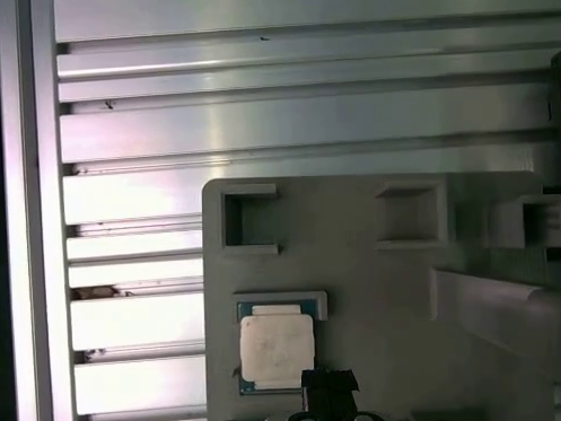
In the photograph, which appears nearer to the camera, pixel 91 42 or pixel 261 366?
pixel 261 366

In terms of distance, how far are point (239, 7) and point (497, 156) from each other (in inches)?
7.67

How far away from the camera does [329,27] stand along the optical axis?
0.964ft

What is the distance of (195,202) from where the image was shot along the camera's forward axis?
0.29m

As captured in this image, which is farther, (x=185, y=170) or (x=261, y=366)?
(x=185, y=170)

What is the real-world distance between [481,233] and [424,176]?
0.166 ft

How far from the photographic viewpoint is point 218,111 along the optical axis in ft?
0.95

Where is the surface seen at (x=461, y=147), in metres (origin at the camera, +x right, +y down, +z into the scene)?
(0.118, -0.041, 0.286)

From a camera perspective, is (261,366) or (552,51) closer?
(261,366)

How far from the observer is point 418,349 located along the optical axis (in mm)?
273

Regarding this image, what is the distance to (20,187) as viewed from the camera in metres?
0.29

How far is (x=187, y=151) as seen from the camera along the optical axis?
290 mm

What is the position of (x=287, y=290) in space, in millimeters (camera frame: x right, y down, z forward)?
(4, 50, 276)

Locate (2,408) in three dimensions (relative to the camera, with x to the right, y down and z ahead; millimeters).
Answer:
(-668, 476, 1088)

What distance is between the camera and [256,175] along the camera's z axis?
288mm

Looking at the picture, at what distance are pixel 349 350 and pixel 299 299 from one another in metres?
0.05

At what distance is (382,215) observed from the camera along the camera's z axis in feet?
0.91

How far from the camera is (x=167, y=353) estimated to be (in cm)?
28.3

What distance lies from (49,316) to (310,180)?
0.19 meters

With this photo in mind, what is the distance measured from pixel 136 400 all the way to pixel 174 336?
46 millimetres

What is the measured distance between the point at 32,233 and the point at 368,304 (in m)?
0.22
